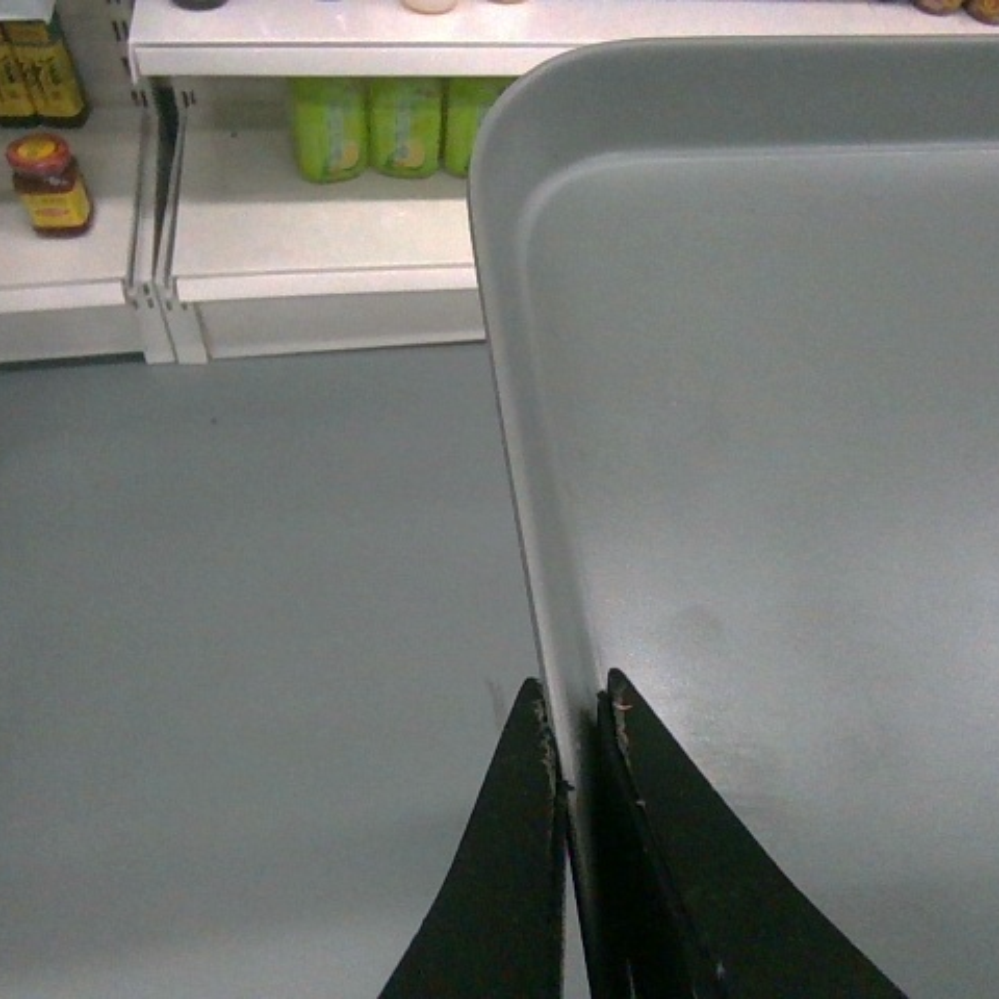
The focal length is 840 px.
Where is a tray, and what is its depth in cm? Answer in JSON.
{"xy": [812, 290], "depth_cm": 14.2}
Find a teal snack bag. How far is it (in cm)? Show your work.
Position in the image: (325, 103)
Endpoints: (292, 131), (365, 127)
Apparent size = sqrt((365 - 292)**2 + (131 - 127)**2) = 73 px
True size ~ 9.6 cm
Depth = focal length * true size / apparent size = 840 * 9.6 / 73 = 110.5 cm
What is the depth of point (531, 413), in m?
0.124
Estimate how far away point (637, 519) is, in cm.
11.6
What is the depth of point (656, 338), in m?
0.133
